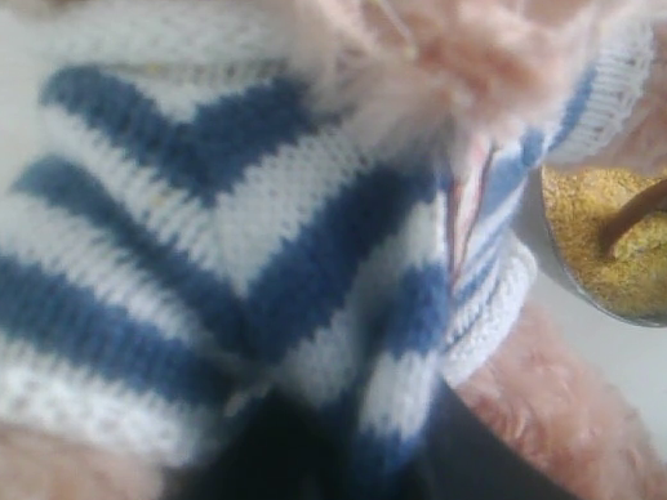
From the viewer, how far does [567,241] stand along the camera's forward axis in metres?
0.232

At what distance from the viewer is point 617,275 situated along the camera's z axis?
0.803 ft

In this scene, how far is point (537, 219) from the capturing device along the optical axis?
231 millimetres

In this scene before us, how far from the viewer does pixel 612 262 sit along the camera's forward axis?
24.3 centimetres

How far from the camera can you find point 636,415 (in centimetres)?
34.4

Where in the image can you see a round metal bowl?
(582,293)

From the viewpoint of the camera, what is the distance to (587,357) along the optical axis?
0.323 m

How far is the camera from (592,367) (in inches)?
12.82
